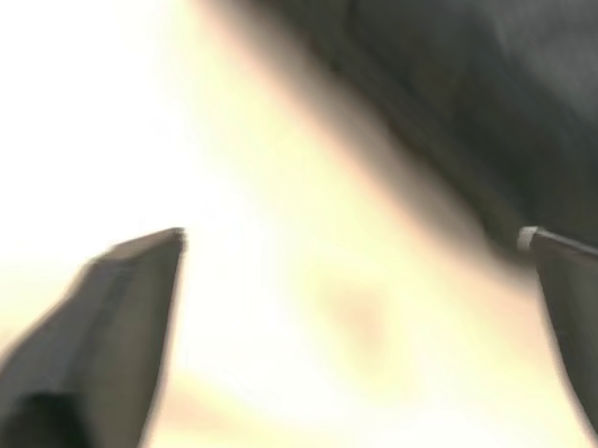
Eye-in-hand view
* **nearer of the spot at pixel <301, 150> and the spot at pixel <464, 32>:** the spot at pixel <464, 32>
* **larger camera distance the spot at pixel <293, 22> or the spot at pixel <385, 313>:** the spot at pixel <293, 22>
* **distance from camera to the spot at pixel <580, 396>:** 0.080 m
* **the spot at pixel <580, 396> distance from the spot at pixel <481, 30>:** 0.104 m
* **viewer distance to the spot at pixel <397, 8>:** 0.157 m
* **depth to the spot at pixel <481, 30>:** 0.144 m
